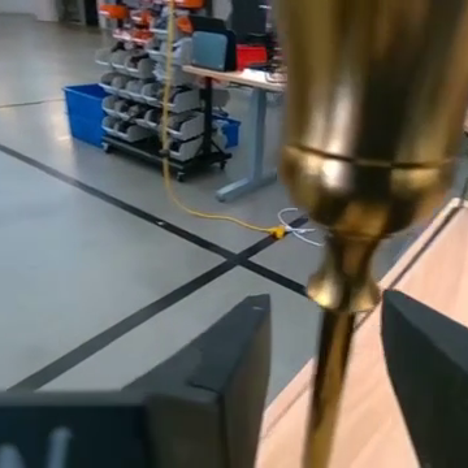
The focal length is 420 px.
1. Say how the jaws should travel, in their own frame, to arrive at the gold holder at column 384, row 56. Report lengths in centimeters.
right 0.4 cm; up 6.0 cm; back 2.6 cm
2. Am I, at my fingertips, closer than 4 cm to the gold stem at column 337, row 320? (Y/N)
Y
